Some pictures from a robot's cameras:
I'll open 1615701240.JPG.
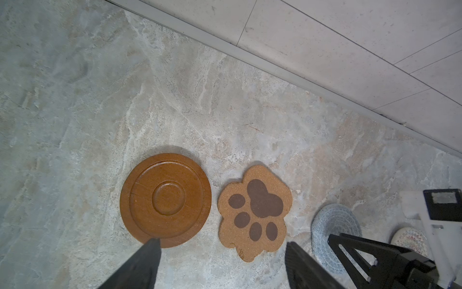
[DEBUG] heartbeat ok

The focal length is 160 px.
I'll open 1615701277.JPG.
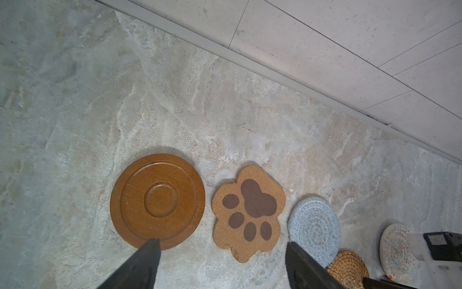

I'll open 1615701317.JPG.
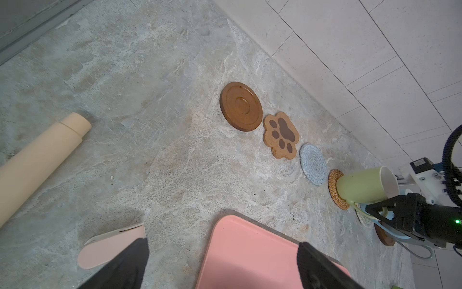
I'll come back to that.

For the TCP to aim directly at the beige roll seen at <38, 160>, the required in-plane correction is 19.8 cm left and 0.3 cm up.
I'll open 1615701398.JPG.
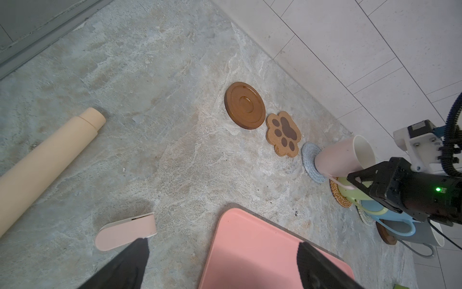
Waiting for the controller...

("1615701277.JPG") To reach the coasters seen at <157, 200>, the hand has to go left.
